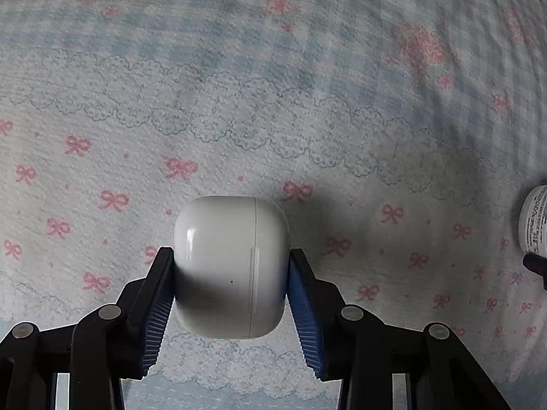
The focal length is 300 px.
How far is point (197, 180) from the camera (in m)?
0.154
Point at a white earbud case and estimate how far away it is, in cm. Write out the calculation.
Location: (231, 267)
Edges: (175, 267), (287, 267)
Size in pixels = 287 - 175 = 112 px
True size ≈ 3.8 cm
Depth = focal length * true size / size in pixels = 300 * 3.8 / 112 = 10.2 cm
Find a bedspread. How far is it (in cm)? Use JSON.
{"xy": [231, 75], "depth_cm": 15.6}
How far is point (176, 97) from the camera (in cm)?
15.5
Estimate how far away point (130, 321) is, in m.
0.071
